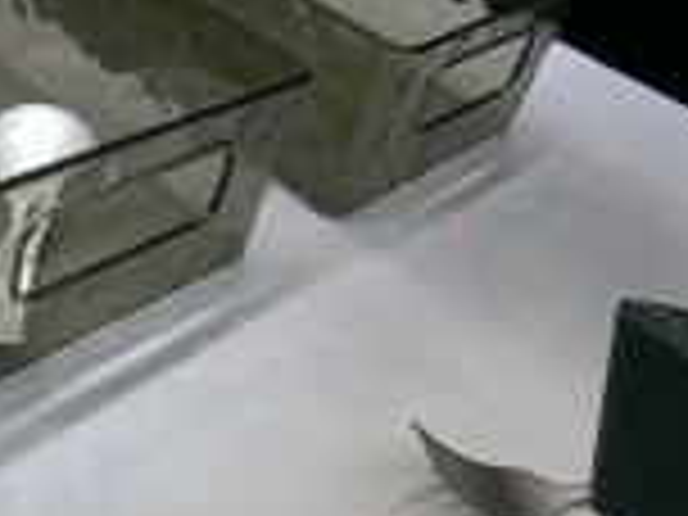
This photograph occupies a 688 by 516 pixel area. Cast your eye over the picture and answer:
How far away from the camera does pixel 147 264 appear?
0.981ft

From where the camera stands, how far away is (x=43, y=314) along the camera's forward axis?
0.875ft

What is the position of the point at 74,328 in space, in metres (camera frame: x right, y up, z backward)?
(-0.081, -0.021, -0.286)

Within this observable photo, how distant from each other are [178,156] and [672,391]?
0.662 feet

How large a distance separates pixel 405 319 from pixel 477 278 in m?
0.05

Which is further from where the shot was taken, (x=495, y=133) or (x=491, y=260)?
(x=495, y=133)

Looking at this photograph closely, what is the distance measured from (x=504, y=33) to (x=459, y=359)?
0.468 ft

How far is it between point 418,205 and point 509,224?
0.04 metres

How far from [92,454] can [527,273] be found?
20.5cm

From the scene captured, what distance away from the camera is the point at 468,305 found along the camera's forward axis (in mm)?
377

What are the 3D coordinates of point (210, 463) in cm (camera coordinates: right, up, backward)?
(-3.8, -5.9, -27.5)

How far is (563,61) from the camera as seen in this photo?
0.59m

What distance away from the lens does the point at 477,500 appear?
0.29m

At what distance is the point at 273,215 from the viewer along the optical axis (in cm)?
38.3

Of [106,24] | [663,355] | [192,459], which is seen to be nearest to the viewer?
[663,355]

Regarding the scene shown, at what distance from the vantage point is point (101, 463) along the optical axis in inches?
10.30

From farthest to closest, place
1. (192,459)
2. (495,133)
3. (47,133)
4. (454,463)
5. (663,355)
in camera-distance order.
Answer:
(495,133)
(47,133)
(454,463)
(192,459)
(663,355)

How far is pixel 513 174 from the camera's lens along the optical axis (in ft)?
1.53

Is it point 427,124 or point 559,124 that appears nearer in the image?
point 427,124

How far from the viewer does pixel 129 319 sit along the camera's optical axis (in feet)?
1.02

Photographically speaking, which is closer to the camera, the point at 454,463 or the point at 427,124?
the point at 454,463

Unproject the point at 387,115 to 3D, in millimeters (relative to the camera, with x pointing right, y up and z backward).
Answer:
(14, 52, -369)

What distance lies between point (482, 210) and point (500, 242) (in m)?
0.02
